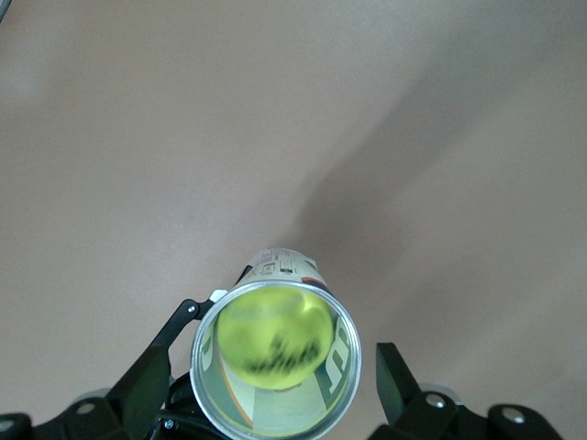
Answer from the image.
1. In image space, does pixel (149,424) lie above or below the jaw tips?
Below.
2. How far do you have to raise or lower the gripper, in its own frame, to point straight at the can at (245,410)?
Down: 47 mm.
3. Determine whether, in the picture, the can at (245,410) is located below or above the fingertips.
Below.
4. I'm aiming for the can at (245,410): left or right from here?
Left.
